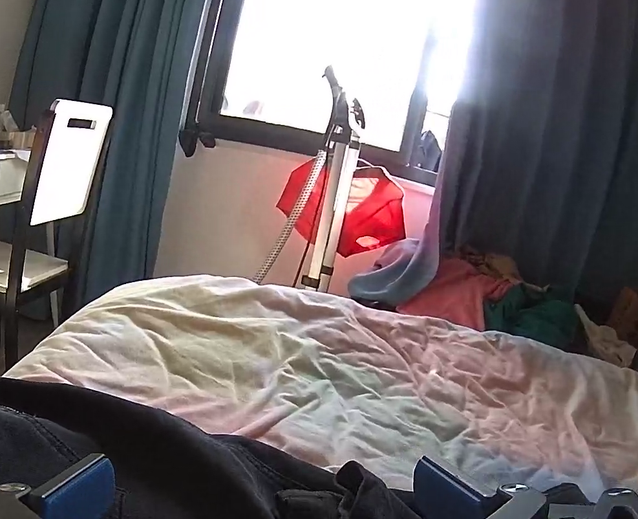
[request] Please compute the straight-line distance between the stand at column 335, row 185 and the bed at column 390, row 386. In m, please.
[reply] 0.79 m
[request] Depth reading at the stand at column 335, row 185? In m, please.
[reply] 1.30 m
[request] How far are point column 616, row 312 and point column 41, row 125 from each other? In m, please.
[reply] 2.10 m
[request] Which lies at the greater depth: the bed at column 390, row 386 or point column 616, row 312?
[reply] Point column 616, row 312
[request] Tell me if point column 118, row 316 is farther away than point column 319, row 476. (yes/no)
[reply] Yes
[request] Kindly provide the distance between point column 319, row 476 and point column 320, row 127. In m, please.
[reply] 1.75 m
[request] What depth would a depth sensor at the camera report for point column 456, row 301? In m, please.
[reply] 1.48 m
